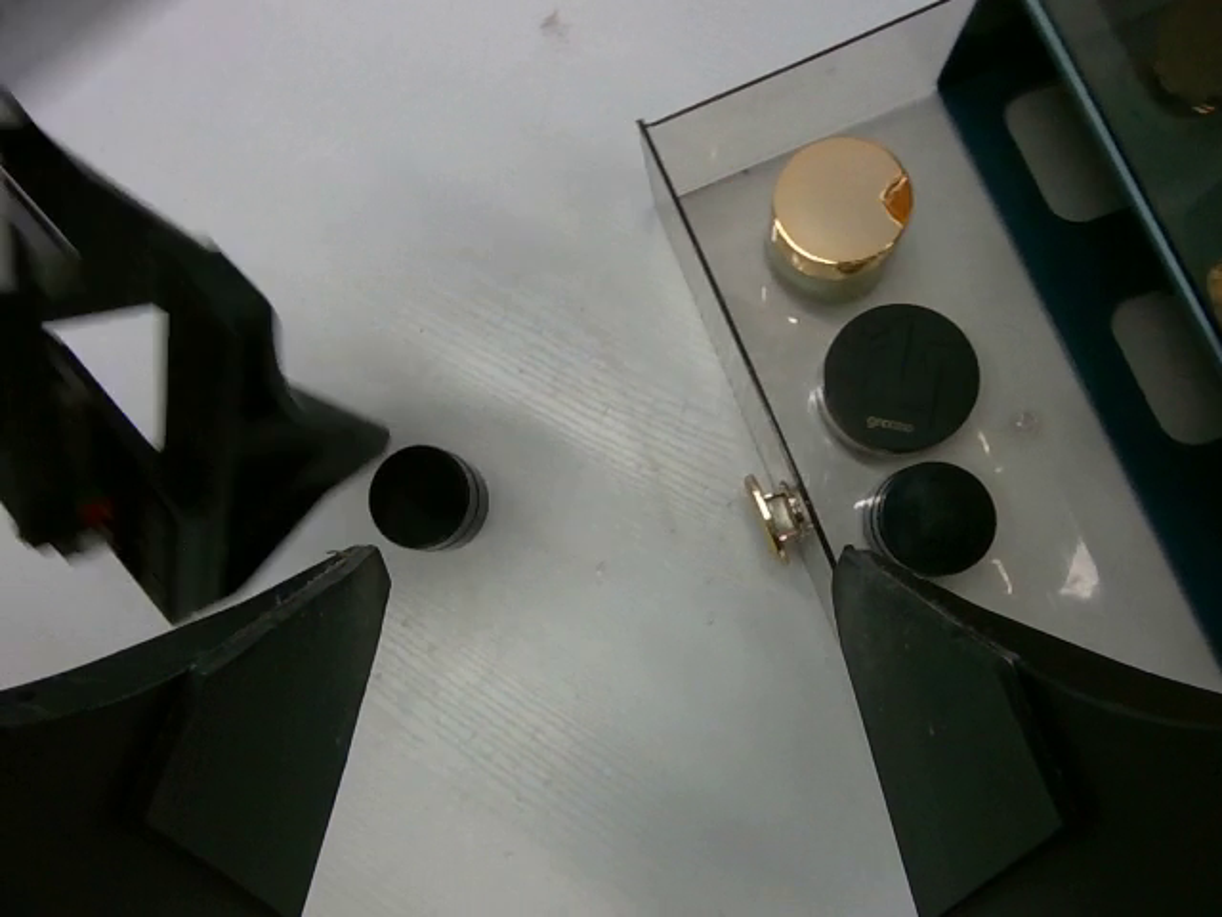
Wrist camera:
Input: Edge to edge, how wide is the black compact at (898,392)?
Output: 0.061 m.
Input: How far away from the viewer does the black compact at (898,392) sit?
Output: 0.304 m.
Input: Looking at the picture, what's the actual width of the gold-lidded jar at (842,195)?
Output: 0.053 m.
